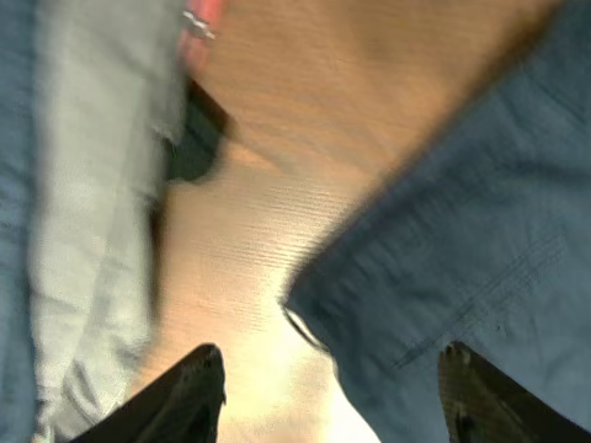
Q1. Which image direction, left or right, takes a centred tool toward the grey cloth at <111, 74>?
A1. left

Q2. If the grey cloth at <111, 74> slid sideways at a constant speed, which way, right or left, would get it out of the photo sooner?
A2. left

